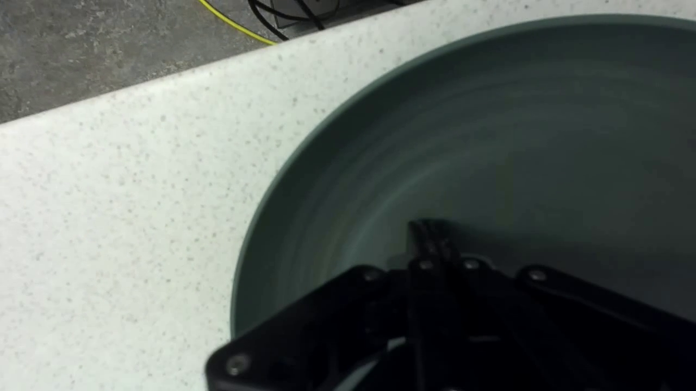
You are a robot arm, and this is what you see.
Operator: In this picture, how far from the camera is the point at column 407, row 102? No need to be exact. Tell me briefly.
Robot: Close to 16cm.
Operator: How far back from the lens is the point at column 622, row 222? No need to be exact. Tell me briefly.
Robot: About 16cm.
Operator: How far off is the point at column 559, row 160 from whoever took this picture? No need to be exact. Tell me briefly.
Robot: 16cm or so.
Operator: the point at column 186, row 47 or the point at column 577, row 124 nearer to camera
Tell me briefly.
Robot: the point at column 577, row 124
